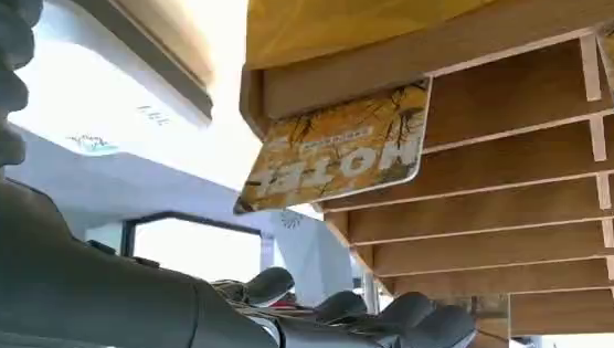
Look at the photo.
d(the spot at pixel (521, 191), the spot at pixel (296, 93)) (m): 0.092
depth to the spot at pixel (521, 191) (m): 0.172
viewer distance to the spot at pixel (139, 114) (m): 0.243
